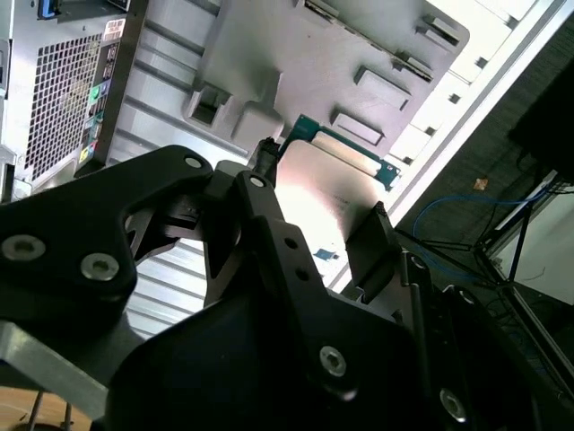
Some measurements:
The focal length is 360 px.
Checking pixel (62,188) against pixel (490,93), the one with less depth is pixel (62,188).
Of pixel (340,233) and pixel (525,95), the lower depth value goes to pixel (340,233).
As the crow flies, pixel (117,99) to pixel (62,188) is 32.1 centimeters.
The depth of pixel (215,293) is 10.1 centimeters.
